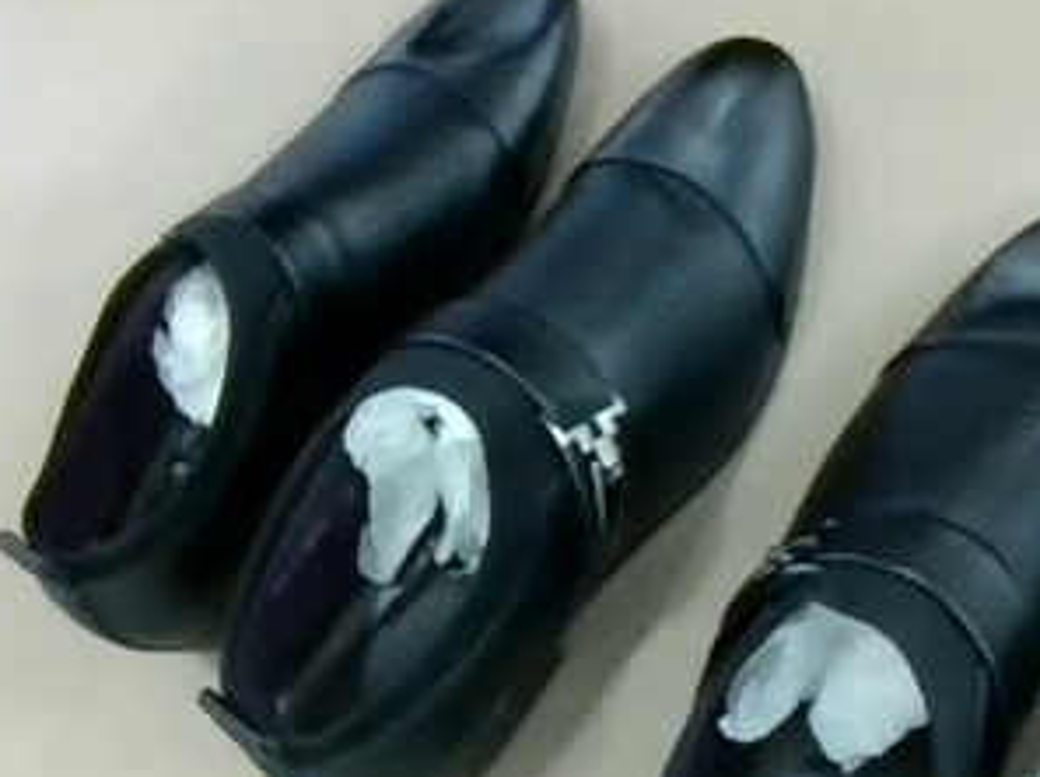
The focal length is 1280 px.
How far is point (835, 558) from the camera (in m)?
0.293
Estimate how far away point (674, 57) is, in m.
0.443
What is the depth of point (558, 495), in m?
0.323
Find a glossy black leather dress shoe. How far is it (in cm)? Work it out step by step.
Pixel: (964, 512)
Edges: (772, 557), (1034, 691)
Span in the image = sqrt((1034 - 772)**2 + (691 - 557)**2) = 294 px
Physical span ~ 7.1 cm
Depth = focal length * physical span / span in the image = 1280 * 7.1 / 294 = 30.9 cm
